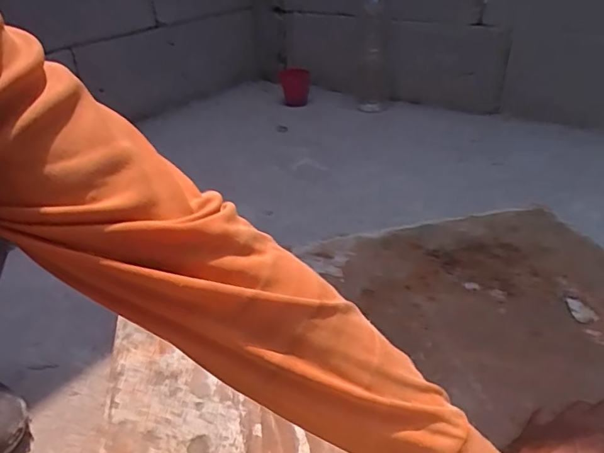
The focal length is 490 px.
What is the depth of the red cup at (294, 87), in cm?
139.0
